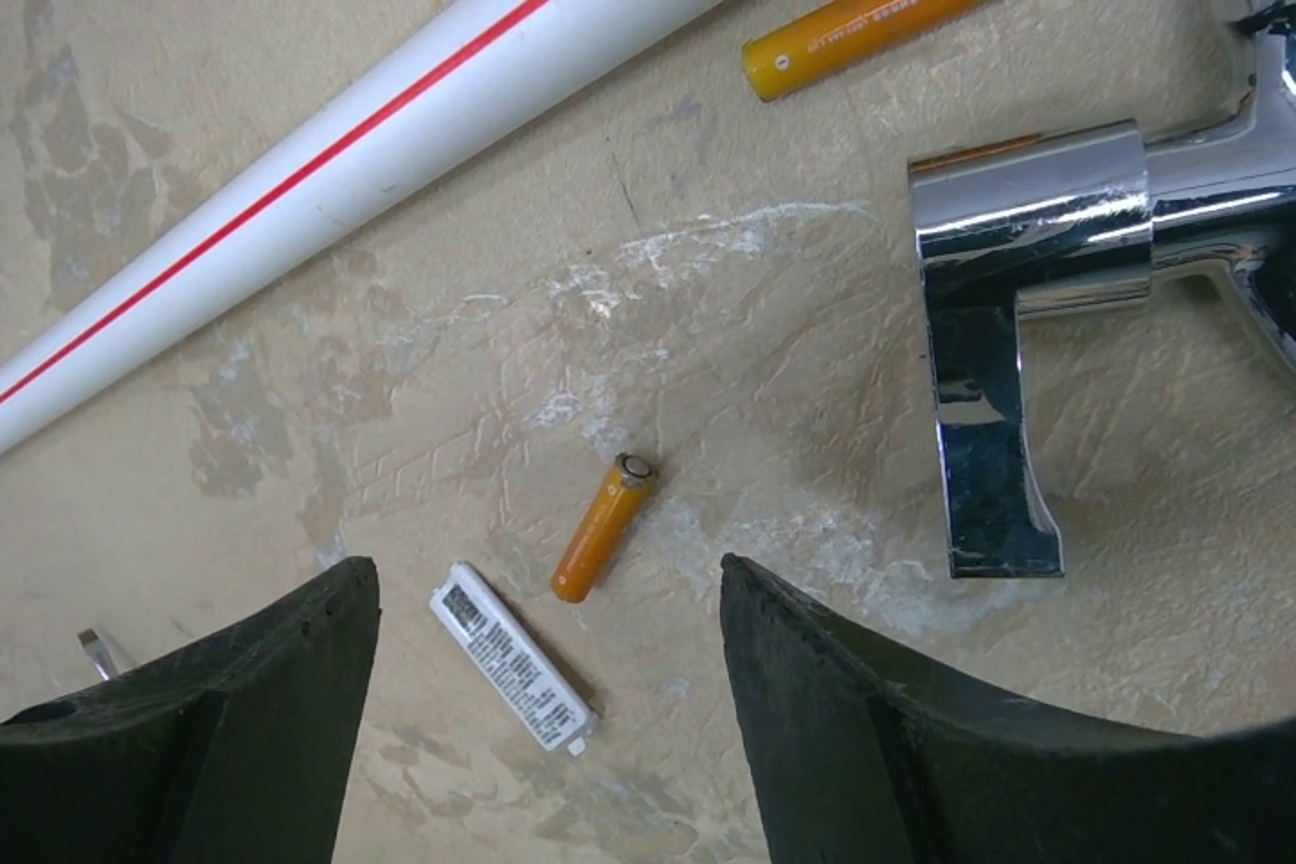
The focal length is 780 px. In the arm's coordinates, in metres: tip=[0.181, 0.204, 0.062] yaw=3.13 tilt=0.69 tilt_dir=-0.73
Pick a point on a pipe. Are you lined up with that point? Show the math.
Pipe: at (506, 54)
Where the gripper would land if it went straight down: (633, 506)
Offset right in the image: about -0.019 m
Offset up in the image: about 0.091 m
Image right, in the arm's axes = (cos(yaw), sin(yaw)) = (cos(3.13), sin(3.13)) = (-1.000, 0.012)
Image up, in the arm's axes = (-sin(yaw), cos(yaw)) = (-0.012, -1.000)
Move = offset right * image right + offset up * image up = -0.019 * (-1.000, 0.012) + 0.091 * (-0.012, -1.000) = (0.018, -0.091) m
Target = tip + move = (0.181, 0.204) + (0.018, -0.091) = (0.199, 0.113) m
Distance to move = sqrt(0.018^2 + (-0.091)^2) = 0.093 m
Lined up (within 0.02 m)? 0.093 >= 0.02, so no
